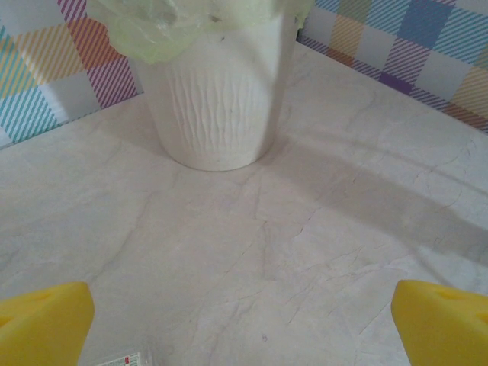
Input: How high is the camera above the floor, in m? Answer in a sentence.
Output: The camera is at 0.378m.
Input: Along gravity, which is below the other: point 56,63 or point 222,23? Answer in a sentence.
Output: Point 56,63 is lower.
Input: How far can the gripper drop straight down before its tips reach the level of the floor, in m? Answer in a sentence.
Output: I'd estimate 0.285m.
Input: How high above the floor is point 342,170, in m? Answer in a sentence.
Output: It's 0.000m up.
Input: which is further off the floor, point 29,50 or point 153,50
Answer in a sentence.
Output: It's point 153,50.
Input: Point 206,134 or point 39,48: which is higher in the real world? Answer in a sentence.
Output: Point 39,48 is higher.
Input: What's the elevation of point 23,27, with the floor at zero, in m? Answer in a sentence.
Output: Its height is 0.173m.
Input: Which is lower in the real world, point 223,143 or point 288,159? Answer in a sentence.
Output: Point 288,159 is lower.
